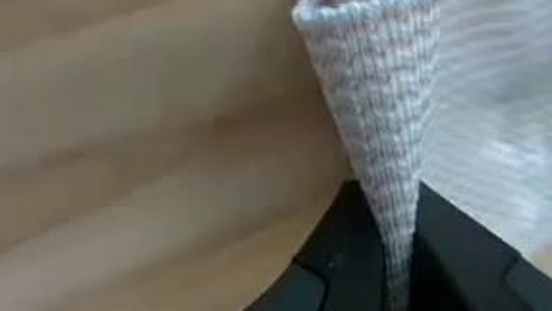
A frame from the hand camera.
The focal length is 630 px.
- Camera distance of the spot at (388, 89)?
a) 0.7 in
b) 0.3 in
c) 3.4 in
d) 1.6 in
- c
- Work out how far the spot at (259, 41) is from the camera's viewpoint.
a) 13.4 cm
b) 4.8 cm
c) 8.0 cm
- a
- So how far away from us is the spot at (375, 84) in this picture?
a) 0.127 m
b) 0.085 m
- b
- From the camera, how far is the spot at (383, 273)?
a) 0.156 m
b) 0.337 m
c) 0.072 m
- c
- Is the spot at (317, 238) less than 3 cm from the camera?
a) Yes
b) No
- b
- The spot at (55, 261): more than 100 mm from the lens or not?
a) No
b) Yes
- b
